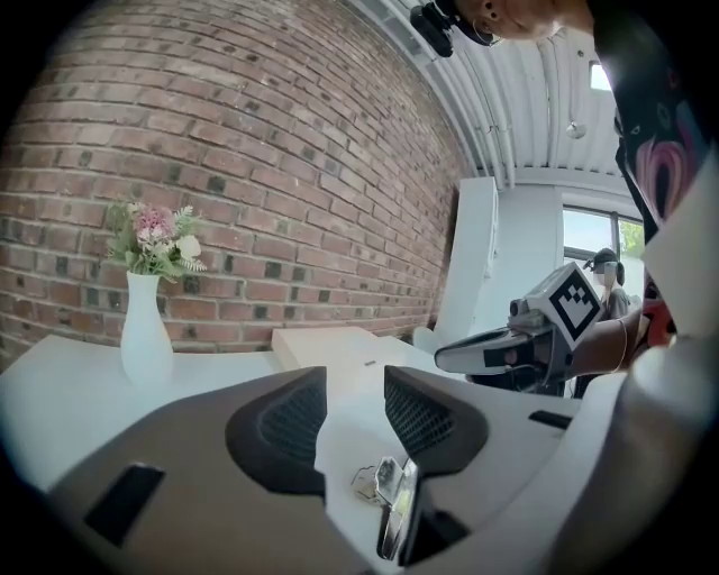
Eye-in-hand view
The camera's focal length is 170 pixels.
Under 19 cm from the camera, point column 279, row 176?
no

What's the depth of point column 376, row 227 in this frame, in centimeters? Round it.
approx. 67 cm

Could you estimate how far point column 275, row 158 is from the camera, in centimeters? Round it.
approx. 36 cm

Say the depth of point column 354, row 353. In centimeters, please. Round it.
approx. 44 cm

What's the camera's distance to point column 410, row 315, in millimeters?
approx. 1022 mm

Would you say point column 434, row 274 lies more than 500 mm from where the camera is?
yes

